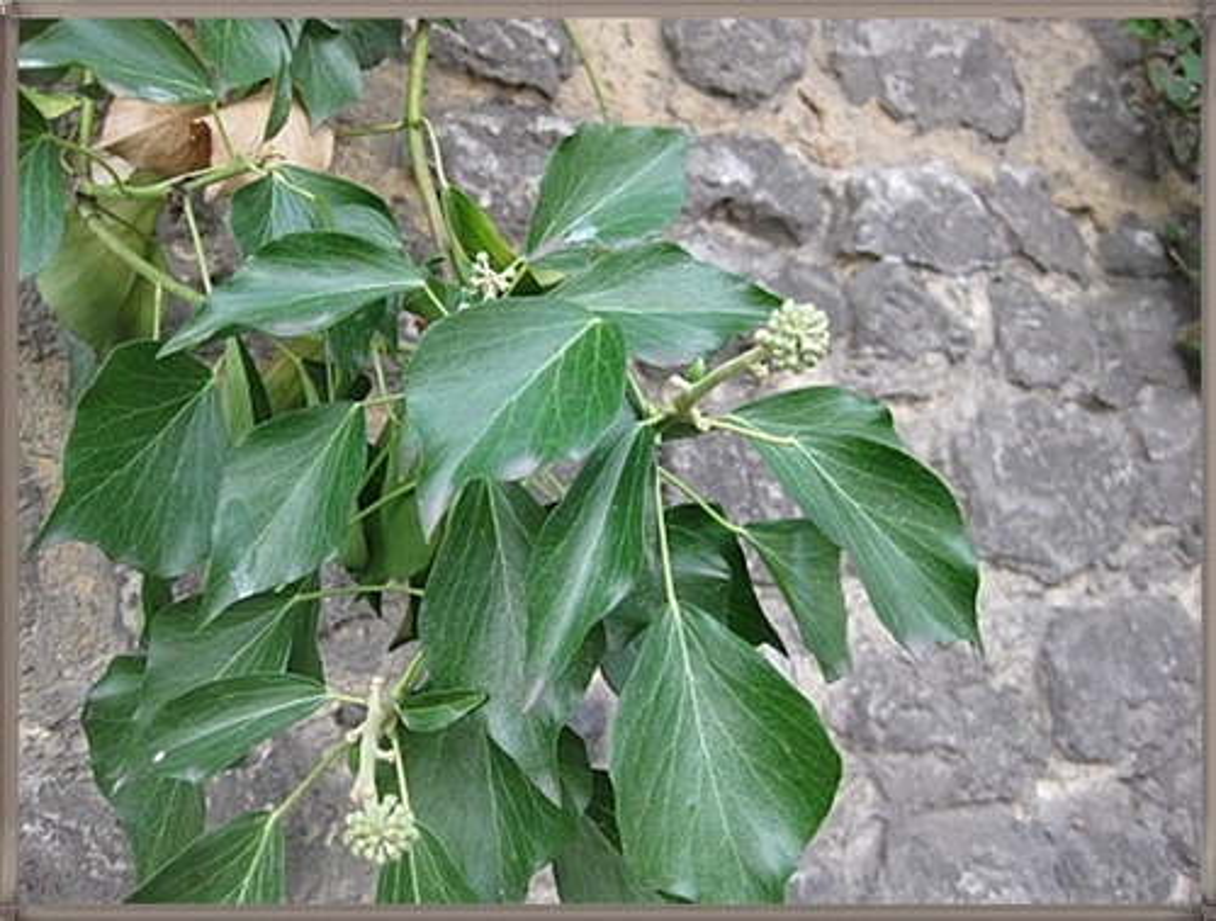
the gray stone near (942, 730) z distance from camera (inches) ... 32.9
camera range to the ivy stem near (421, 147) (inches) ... 27.0
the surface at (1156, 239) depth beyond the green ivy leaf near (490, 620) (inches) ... 16.6
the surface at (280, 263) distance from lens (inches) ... 20.5
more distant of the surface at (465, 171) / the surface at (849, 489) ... surface at (465, 171)
